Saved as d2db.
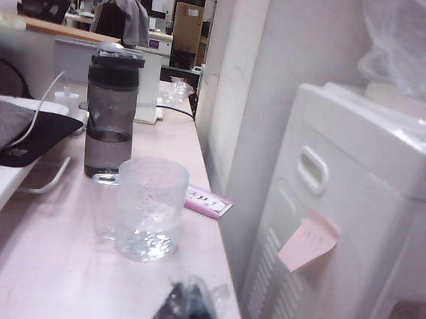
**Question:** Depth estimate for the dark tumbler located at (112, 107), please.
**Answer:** Approximately 513 millimeters.

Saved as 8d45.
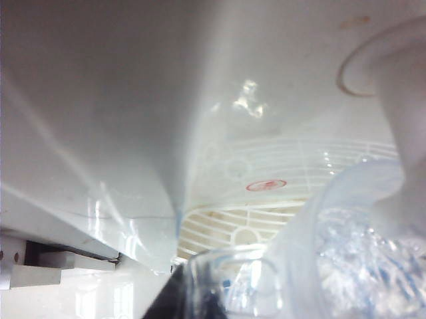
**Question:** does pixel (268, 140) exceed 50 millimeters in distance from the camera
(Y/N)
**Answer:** Y.

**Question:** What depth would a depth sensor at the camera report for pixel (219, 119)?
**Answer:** It's about 97 millimeters away.

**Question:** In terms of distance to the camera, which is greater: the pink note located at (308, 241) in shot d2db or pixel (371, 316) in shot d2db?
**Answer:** My answer is the pink note located at (308, 241) in shot d2db.

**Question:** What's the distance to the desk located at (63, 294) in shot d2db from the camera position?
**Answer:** 329 millimeters from the camera.

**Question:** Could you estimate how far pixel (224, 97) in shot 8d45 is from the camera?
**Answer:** That's 89 millimeters.

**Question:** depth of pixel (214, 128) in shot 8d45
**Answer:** Approximately 101 millimeters.

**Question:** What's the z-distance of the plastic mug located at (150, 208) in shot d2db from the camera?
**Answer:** Depth: 371 millimeters.

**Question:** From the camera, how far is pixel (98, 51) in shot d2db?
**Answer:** Depth: 510 millimeters.

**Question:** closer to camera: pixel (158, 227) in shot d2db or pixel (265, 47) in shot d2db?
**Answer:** The nearer one is pixel (158, 227) in shot d2db.

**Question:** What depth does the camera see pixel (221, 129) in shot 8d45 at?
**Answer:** About 102 millimeters from the camera.

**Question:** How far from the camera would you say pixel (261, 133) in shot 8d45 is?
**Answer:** Roughly 107 millimeters from the viewpoint.

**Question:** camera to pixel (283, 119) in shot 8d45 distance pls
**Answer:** Close to 102 millimeters.

